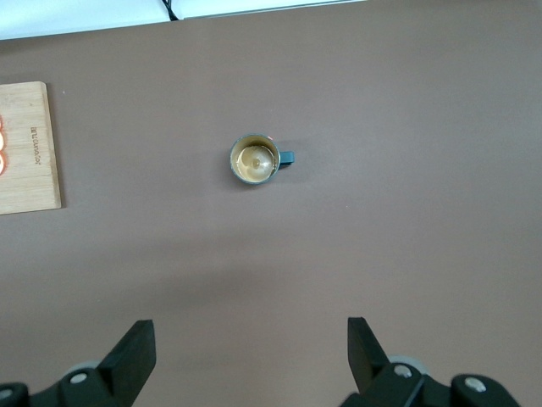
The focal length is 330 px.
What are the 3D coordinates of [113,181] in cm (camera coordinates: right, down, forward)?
(-30.6, -4.4, 62.7)

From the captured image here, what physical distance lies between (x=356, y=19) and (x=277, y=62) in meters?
0.17

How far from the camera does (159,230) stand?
0.63 metres

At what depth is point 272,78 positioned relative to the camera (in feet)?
2.04

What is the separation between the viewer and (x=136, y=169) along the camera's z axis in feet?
2.06

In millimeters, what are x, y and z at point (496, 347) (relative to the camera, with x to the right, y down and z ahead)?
(440, 280, 638)

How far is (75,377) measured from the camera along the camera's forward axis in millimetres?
103

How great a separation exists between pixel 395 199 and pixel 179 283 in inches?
17.60

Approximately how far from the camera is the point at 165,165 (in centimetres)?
62.7

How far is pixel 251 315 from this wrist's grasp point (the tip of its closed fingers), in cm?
49.8

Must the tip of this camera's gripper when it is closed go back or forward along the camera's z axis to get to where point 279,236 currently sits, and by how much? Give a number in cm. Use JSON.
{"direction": "forward", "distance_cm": 46.8}

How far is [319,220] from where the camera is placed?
0.63 meters

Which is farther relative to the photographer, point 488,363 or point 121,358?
point 488,363

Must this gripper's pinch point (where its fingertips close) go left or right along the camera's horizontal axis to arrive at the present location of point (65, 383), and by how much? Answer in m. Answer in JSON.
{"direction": "left", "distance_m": 0.054}

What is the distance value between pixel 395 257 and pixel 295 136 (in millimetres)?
303

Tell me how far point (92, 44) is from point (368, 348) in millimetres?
721

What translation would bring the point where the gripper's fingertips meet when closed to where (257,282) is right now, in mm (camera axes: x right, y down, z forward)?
(-20, 91, 470)

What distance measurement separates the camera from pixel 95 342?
63.8 centimetres

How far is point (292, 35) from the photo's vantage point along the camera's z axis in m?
0.62

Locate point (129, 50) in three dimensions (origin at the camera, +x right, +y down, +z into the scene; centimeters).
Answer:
(-27.3, -29.4, 61.9)

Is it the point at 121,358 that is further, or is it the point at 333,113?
the point at 333,113

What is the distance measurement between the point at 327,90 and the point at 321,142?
0.10 meters

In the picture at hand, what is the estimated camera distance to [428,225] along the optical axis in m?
0.63

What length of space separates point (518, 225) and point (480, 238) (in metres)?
0.08
